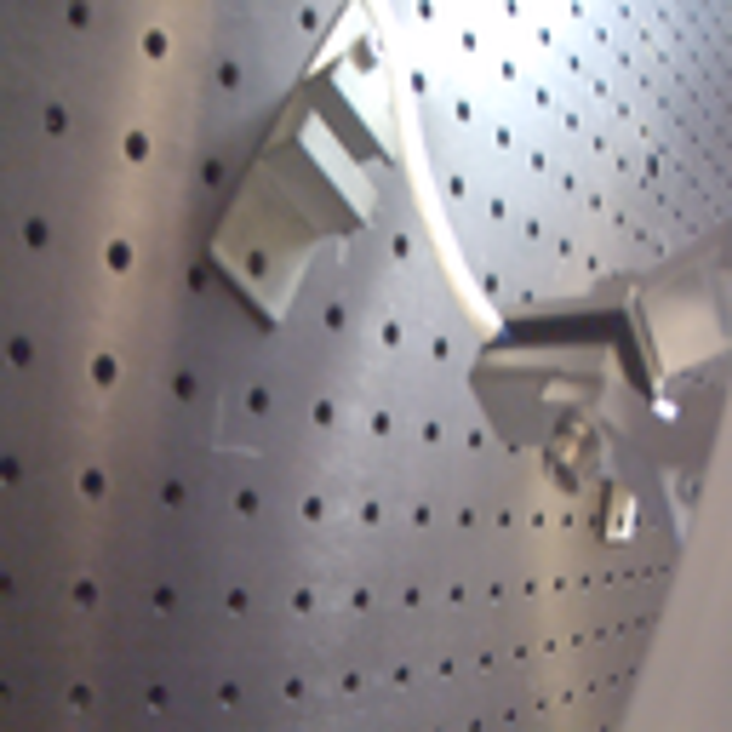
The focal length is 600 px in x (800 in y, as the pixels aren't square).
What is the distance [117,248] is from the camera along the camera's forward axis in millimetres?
169

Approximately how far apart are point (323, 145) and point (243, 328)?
4.9cm

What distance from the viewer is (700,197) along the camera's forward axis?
36.7cm

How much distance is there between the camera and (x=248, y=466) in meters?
0.181

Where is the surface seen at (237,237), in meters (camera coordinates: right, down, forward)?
(-0.039, -0.029, 0.172)

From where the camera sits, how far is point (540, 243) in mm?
259

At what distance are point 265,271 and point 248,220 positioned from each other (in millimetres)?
13

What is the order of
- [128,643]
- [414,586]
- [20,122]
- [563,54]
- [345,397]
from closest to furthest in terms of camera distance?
[20,122]
[128,643]
[345,397]
[414,586]
[563,54]

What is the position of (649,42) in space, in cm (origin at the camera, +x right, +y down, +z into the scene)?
(17.0, -15.1, 32.1)

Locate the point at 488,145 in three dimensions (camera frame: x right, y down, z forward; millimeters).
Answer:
(48, -69, 238)

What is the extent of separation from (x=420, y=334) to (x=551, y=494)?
10.1 cm

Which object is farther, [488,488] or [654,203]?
[654,203]

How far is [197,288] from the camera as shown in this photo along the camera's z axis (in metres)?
0.178

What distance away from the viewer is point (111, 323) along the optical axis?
0.155 m

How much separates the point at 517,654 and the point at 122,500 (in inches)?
7.67

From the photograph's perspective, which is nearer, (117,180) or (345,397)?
(117,180)

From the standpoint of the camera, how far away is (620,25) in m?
0.300

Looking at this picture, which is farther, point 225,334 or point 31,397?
point 225,334

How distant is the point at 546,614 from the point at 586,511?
46mm

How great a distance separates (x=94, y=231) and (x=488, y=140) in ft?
0.518

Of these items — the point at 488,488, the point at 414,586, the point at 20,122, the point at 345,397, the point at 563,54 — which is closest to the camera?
the point at 20,122

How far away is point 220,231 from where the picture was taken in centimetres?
16.9

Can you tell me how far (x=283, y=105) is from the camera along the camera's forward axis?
18.2 centimetres
